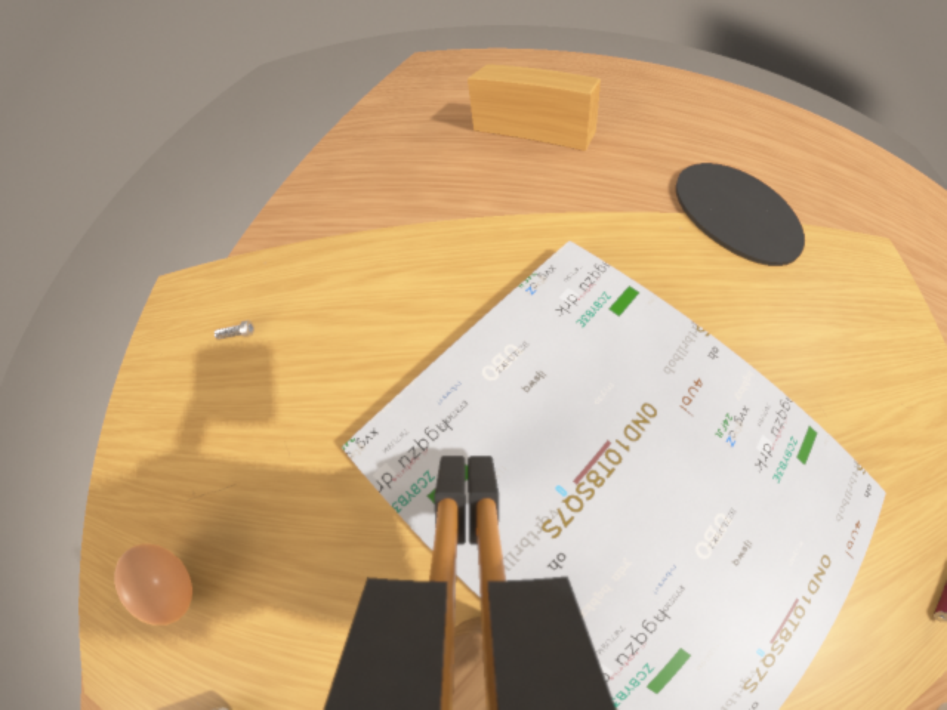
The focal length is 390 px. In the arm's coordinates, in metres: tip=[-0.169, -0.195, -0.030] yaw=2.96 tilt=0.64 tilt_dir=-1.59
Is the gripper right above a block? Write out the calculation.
Block: pixel (534, 104)
Where the gripper would land if lowered straight down: (469, 483)
Offset right in the picture ≈ 0.049 m
Offset up in the picture ≈ 0.242 m
Picture right, in the arm's axes = (cos(yaw), sin(yaw)) = (cos(2.96), sin(2.96)) = (-0.984, 0.181)
Picture up, in the arm's axes = (-sin(yaw), cos(yaw)) = (-0.181, -0.984)
Move = offset right × picture right + offset up × picture up = 0.049 × (-0.984, 0.181) + 0.242 × (-0.181, -0.984) = (-0.092, -0.229) m
Target = tip + move = (-0.169, -0.195) + (-0.092, -0.229) = (-0.261, -0.424) m
Length of the move = √((-0.092)² + (-0.229)²) = 0.247 m
Lined up (within 0.02 m)? 0.247 ≥ 0.02, so no
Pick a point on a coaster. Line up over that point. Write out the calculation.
Coaster: pixel (740, 213)
Where the gripper would land if lowered straight down: (469, 483)
Offset right in the picture ≈ 0.179 m
Offset up in the picture ≈ 0.152 m
Picture right, in the arm's axes = (cos(yaw), sin(yaw)) = (cos(2.96), sin(2.96)) = (-0.984, 0.181)
Picture up, in the arm's axes = (-sin(yaw), cos(yaw)) = (-0.181, -0.984)
Move = offset right × picture right + offset up × picture up = 0.179 × (-0.984, 0.181) + 0.152 × (-0.181, -0.984) = (-0.204, -0.117) m
Target = tip + move = (-0.169, -0.195) + (-0.204, -0.117) = (-0.373, -0.312) m
Length of the move = √((-0.204)² + (-0.117)²) = 0.235 m
Lined up before moving (within 0.02 m)? 0.235 ≥ 0.02, so no
